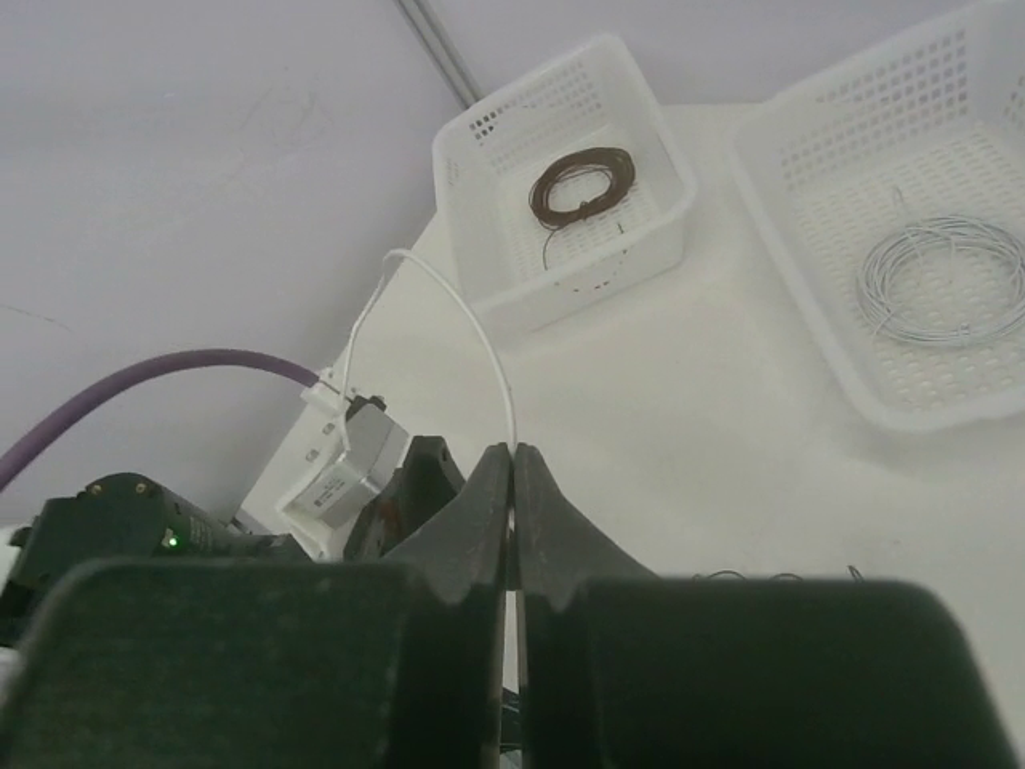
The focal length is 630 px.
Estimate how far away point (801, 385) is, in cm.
54.4
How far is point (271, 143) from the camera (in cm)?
78.3
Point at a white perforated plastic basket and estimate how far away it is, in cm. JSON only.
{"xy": [588, 100], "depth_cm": 81.7}
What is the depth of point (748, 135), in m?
0.585
